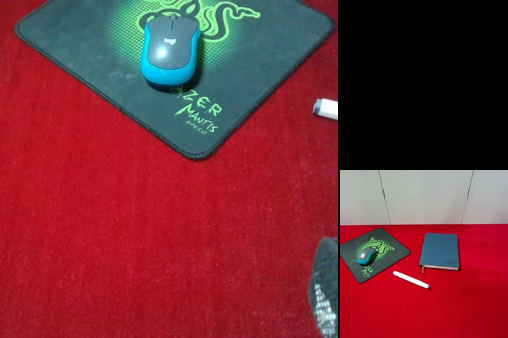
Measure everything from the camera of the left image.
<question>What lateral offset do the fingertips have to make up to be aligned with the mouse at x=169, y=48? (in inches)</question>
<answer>For the mouse at x=169, y=48: 2.0 in to the right.</answer>
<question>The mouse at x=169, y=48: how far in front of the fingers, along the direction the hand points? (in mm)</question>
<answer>329 mm ahead.</answer>
